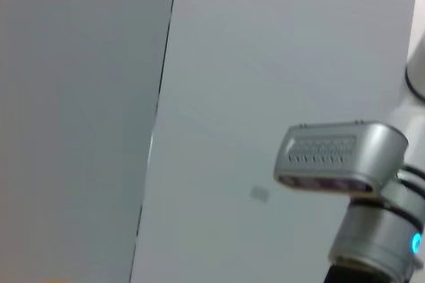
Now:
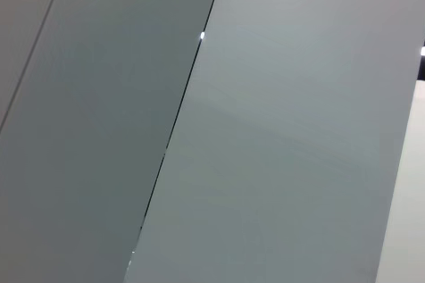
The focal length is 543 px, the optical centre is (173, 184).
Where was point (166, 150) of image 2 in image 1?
[172, 13]
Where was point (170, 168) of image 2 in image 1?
[179, 31]
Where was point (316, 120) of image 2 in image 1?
out of view
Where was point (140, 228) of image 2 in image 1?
[158, 97]
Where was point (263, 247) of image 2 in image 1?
[282, 98]
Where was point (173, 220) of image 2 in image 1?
[189, 85]
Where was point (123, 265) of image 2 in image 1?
[147, 136]
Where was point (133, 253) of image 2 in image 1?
[154, 123]
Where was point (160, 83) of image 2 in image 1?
out of view
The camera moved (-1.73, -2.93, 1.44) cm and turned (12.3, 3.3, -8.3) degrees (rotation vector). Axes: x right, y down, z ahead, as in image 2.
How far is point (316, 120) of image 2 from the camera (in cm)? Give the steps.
In image 1: out of view, so can't triangulate
Estimated depth: about 96.4 cm
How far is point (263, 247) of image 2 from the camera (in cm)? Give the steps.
In image 1: (282, 98)
Lens distortion: small
With the camera's turn undone = (282, 98) rotated by (-12.3, -3.3, 8.3) degrees = (252, 229)
Parallax in y = 229 - 247 = -18 px
Pixels from centre = 229 - 184 = 45 px
Depth = (focal length * move down - pixels from centre * move ahead) / parallax = (543 * (-2.93) - 45 * 1.44) / (-18) = (-1590.99 - 64.8) / (-18) = -1655.79 / (-18) = 92.0 cm
